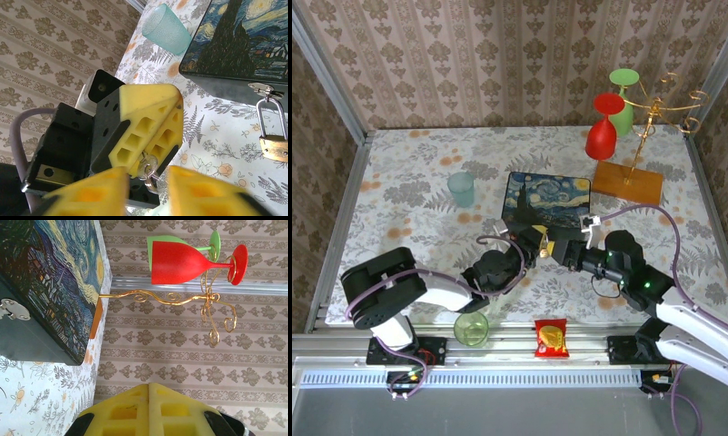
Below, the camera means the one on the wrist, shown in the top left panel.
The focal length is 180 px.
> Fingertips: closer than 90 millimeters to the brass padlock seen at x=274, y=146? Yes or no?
No
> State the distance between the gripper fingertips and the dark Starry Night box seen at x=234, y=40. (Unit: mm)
186
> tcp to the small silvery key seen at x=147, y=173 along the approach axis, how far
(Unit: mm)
18
